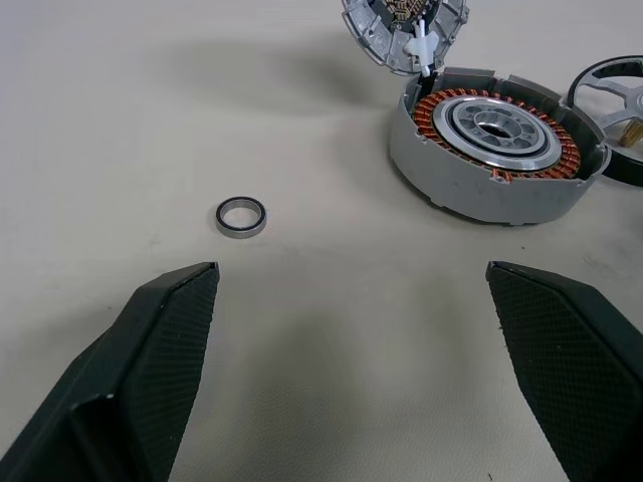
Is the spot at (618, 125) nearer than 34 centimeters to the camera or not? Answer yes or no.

yes

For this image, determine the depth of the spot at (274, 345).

12.3 centimeters

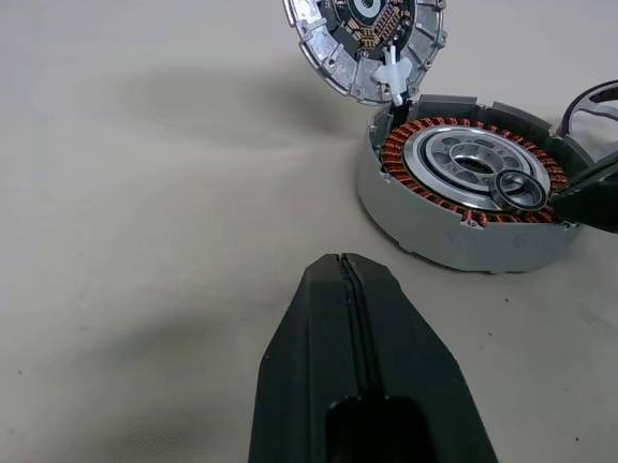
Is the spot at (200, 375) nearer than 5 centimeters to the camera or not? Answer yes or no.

no

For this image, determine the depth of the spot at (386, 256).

16.2 centimeters

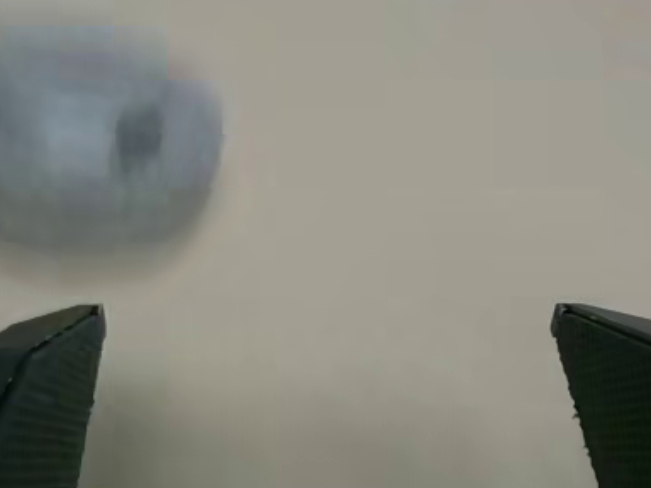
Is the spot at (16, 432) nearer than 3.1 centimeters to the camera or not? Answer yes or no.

no

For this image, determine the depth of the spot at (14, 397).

6.6 centimeters

